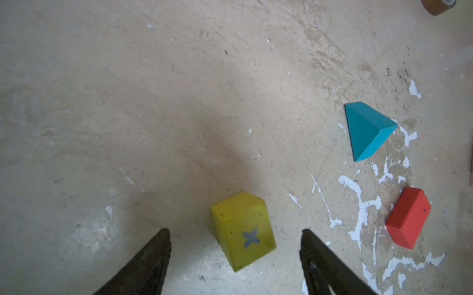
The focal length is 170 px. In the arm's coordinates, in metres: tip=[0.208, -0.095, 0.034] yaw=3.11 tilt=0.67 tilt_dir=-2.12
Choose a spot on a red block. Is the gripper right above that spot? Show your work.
Red block: pixel (408, 220)
Going straight down, the gripper lands at: (233, 241)
Gap right in the image ≈ 0.205 m
Gap up in the image ≈ -0.017 m (as if seen from straight overhead; perspective puts the point's pixel above the landing spot)
Image right, in the arm's axes = (cos(yaw), sin(yaw)) = (cos(3.11), sin(3.11)) = (-1.000, 0.032)
Image up, in the arm's axes = (-sin(yaw), cos(yaw)) = (-0.032, -1.000)
Move = gap right × image right + gap up × image up = 0.205 × (-1.000, 0.032) + (-0.017) × (-0.032, -1.000) = (-0.204, 0.024) m
Goal = tip + move = (0.208, -0.095) + (-0.204, 0.024) = (0.004, -0.071) m
Length of the move = √((-0.204)² + 0.024²) = 0.205 m
Lined up (within 0.02 m)? 0.205 ≥ 0.02, so no
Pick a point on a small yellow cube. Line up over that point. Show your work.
Small yellow cube: pixel (243, 231)
Going straight down, the gripper lands at: (233, 241)
Gap right in the image ≈ 0.005 m
Gap up in the image ≈ 0.005 m
Image right, in the arm's axes = (cos(yaw), sin(yaw)) = (cos(3.11), sin(3.11)) = (-1.000, 0.032)
Image up, in the arm's axes = (-sin(yaw), cos(yaw)) = (-0.032, -1.000)
Move = gap right × image right + gap up × image up = 0.005 × (-1.000, 0.032) + 0.005 × (-0.032, -1.000) = (-0.005, -0.005) m
Goal = tip + move = (0.208, -0.095) + (-0.005, -0.005) = (0.203, -0.100) m
Length of the move = √((-0.005)² + (-0.005)²) = 0.007 m
Lined up to begin with (within 0.02 m)? 0.007 < 0.02, so yes
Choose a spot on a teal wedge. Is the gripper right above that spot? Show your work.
Teal wedge: pixel (368, 130)
Going straight down, the gripper lands at: (233, 241)
Gap right in the image ≈ 0.139 m
Gap up in the image ≈ 0.069 m
Image right, in the arm's axes = (cos(yaw), sin(yaw)) = (cos(3.11), sin(3.11)) = (-1.000, 0.032)
Image up, in the arm's axes = (-sin(yaw), cos(yaw)) = (-0.032, -1.000)
Move = gap right × image right + gap up × image up = 0.139 × (-1.000, 0.032) + 0.069 × (-0.032, -1.000) = (-0.141, -0.065) m
Goal = tip + move = (0.208, -0.095) + (-0.141, -0.065) = (0.067, -0.160) m
Length of the move = √((-0.141)² + (-0.065)²) = 0.155 m
Lined up (within 0.02 m)? 0.155 ≥ 0.02, so no
